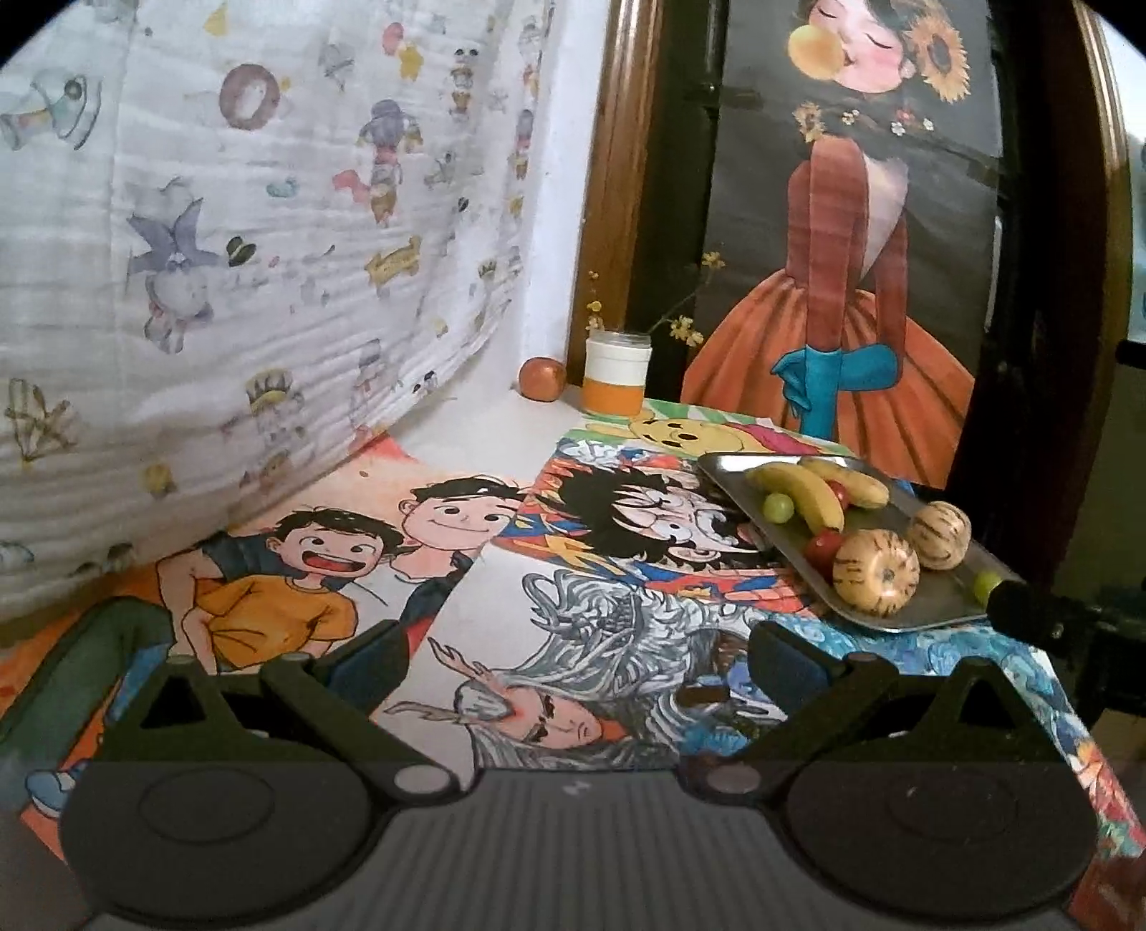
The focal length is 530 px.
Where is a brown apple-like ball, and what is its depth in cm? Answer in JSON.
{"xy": [541, 378], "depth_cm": 66.6}
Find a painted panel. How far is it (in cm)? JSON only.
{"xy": [845, 287], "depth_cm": 80.6}
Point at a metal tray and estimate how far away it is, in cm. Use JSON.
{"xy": [925, 609], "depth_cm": 27.2}
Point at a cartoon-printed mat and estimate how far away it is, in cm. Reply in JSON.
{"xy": [445, 572], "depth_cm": 26.9}
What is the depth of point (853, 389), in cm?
86.4
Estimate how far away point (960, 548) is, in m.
0.310
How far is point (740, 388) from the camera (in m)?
0.907
